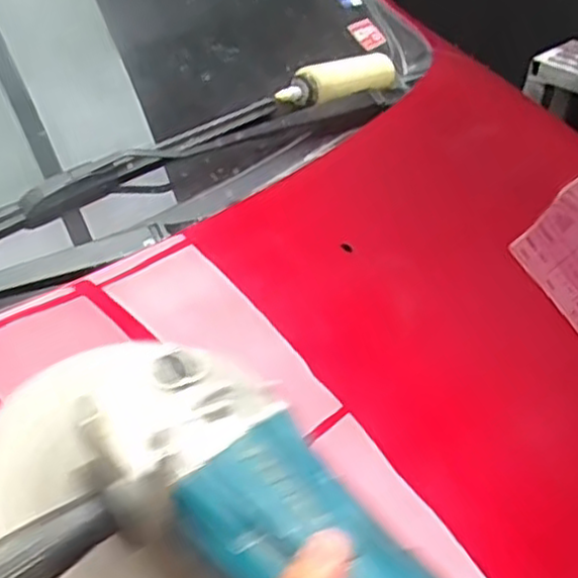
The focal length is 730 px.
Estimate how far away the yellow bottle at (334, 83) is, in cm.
91.6
